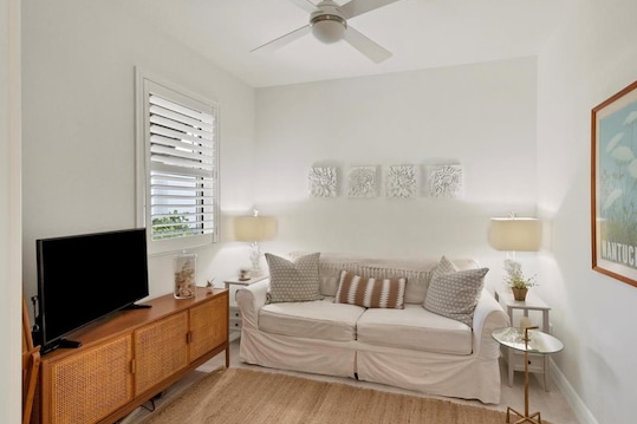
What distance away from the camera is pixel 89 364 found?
6.33ft

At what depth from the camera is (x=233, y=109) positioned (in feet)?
12.6

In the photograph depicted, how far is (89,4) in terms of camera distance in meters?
2.34

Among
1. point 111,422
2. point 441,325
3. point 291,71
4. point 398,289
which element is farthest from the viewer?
point 291,71

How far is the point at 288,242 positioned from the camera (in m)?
4.04

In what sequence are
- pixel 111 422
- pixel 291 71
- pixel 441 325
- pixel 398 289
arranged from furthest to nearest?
pixel 291 71 → pixel 398 289 → pixel 441 325 → pixel 111 422

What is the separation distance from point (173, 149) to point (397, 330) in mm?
2400

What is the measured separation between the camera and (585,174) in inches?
82.3

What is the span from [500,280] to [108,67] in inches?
148

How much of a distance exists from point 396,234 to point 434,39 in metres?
1.89

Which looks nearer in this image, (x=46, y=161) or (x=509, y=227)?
(x=46, y=161)

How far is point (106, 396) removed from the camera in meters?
2.03

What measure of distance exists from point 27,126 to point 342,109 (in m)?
2.70

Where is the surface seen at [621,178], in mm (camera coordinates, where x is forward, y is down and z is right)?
(1641, -169, 1548)

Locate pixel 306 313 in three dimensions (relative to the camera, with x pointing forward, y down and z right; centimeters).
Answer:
(288, 84, -9)

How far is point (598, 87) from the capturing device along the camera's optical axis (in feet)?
6.18

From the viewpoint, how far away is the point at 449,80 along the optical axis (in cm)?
338

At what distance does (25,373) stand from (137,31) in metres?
2.35

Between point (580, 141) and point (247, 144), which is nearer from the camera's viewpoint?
point (580, 141)

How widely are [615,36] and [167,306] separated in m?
3.24

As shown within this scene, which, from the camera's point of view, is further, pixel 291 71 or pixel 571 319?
pixel 291 71

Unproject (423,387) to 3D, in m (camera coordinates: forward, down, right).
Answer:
(2.50, 1.29, 0.78)

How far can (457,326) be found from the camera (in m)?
2.49
